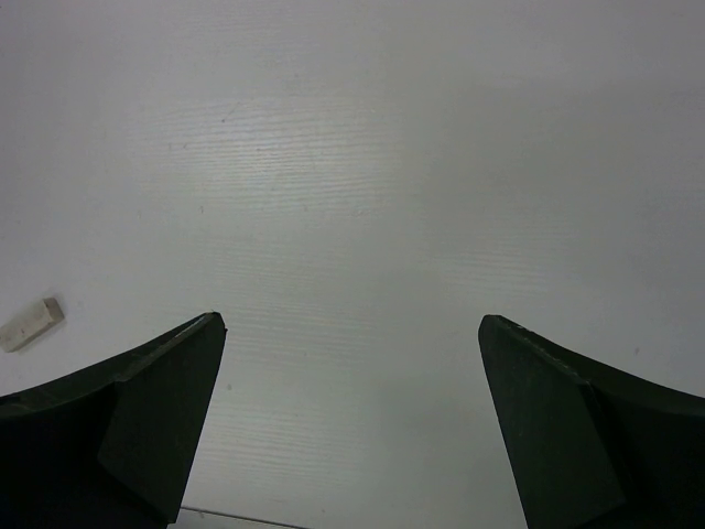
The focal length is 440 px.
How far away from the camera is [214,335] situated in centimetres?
14.3

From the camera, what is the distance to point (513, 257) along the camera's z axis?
277 millimetres

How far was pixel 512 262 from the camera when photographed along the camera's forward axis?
0.277 m

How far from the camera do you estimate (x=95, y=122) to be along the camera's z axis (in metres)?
0.341

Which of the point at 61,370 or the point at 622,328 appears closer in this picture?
the point at 622,328

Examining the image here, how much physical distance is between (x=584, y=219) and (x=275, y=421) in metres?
0.245

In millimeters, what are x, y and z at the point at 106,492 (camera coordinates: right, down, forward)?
(-46, 44, 82)

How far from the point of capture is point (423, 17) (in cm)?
29.3

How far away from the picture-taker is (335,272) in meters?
0.300

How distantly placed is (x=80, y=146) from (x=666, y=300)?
430mm

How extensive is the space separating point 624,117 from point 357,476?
289 millimetres

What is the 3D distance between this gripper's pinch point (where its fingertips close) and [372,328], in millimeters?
147

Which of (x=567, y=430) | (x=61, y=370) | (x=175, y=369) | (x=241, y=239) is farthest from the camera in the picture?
(x=61, y=370)

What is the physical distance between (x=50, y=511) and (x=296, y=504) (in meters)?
0.265

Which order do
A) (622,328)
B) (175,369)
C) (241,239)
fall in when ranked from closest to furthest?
(175,369) < (622,328) < (241,239)

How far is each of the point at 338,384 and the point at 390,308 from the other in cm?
6.3

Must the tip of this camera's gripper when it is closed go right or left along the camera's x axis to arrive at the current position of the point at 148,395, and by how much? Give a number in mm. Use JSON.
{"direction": "left", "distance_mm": 46}

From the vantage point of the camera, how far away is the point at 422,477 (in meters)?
0.285

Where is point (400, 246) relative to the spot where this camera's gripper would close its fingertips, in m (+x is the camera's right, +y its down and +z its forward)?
(0.035, -0.032, 0.142)

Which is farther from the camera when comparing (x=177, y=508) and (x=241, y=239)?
(x=241, y=239)

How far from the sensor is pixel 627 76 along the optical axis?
10.50 inches

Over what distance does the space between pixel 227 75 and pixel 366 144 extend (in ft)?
0.391

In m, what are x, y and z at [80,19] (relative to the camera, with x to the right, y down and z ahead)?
(-0.216, -0.197, 0.346)

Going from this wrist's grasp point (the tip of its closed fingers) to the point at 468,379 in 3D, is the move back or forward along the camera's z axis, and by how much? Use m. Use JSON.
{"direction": "forward", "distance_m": 0.132}

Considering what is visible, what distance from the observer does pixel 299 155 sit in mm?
307

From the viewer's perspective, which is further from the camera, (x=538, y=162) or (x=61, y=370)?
(x=61, y=370)

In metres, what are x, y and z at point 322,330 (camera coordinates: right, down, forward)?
(-0.018, 0.047, 0.300)
